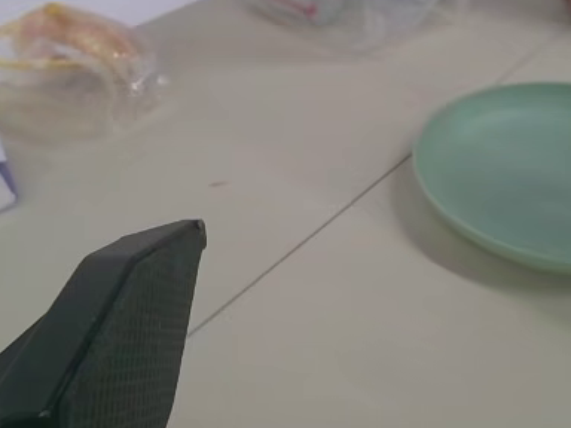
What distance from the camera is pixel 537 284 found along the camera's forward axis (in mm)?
301

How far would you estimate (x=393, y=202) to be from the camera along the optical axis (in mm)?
371

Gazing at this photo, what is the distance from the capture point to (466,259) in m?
0.323

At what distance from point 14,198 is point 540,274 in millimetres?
353

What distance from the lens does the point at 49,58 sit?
498mm

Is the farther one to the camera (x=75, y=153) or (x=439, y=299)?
(x=75, y=153)

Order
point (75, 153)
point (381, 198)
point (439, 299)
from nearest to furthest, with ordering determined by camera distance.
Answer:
point (439, 299), point (381, 198), point (75, 153)

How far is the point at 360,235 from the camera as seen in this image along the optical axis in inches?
13.86

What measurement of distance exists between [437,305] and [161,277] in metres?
0.240

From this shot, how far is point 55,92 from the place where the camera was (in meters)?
0.521

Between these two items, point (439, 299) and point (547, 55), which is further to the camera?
point (547, 55)

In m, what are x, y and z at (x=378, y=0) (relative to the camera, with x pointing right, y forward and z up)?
(0.092, 0.572, 0.213)

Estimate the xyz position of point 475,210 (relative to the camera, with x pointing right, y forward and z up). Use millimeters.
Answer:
(115, 346, 2)

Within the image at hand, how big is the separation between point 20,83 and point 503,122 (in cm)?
40.5

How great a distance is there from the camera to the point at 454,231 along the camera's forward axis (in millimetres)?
343

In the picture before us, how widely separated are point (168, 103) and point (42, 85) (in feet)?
0.353

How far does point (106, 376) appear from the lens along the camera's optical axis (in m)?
0.069

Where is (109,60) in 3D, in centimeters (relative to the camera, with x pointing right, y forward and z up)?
(-14.8, 51.0, 13.0)

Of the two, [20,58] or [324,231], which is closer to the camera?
[324,231]

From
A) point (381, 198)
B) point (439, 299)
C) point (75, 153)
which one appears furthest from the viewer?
point (75, 153)

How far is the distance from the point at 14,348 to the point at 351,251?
0.282 metres

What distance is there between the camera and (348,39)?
0.577m
